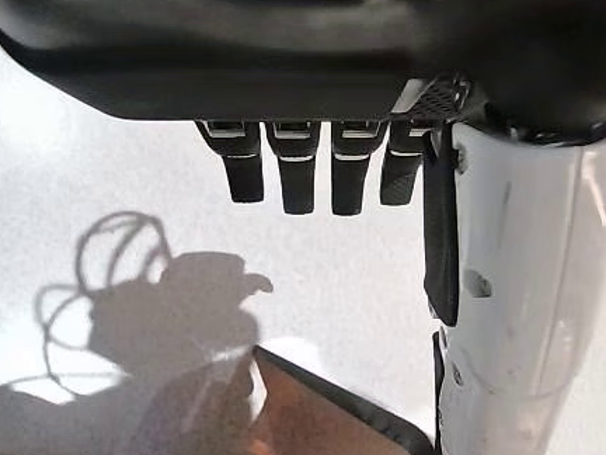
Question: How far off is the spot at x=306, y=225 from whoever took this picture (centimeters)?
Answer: In camera coordinates, the spot at x=306, y=225 has a depth of 56.2 cm.

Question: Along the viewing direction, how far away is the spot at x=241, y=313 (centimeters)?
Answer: The spot at x=241, y=313 has a depth from the camera of 50.2 cm.

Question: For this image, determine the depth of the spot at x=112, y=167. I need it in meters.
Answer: The spot at x=112, y=167 lies at roughly 0.496 m from the camera.

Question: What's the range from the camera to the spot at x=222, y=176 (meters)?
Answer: From the lens, the spot at x=222, y=176 is about 0.538 m away.

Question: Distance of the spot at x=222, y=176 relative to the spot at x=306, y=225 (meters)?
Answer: The vector from the spot at x=306, y=225 to the spot at x=222, y=176 has a length of 0.116 m.

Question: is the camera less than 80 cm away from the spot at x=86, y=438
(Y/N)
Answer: Y

